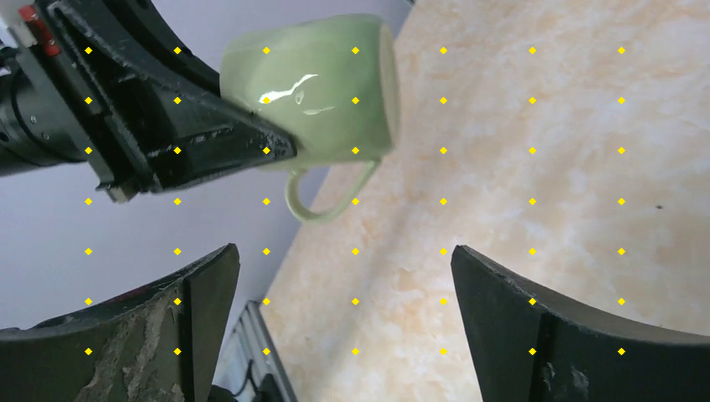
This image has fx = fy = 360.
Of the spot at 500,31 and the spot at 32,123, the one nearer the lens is the spot at 32,123.
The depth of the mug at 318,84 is 16.9 cm.
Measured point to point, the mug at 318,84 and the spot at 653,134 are 27.9 cm apart.
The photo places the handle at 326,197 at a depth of 67.7 cm.
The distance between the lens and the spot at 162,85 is 17.2 cm.
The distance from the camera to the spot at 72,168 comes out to 56.7 cm.
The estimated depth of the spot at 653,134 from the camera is 28.4 cm.
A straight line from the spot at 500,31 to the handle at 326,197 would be 38.4 cm long.
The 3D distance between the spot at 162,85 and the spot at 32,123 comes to 7.8 cm.
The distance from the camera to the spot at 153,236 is 65.0 cm.
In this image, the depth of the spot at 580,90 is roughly 34.9 cm.
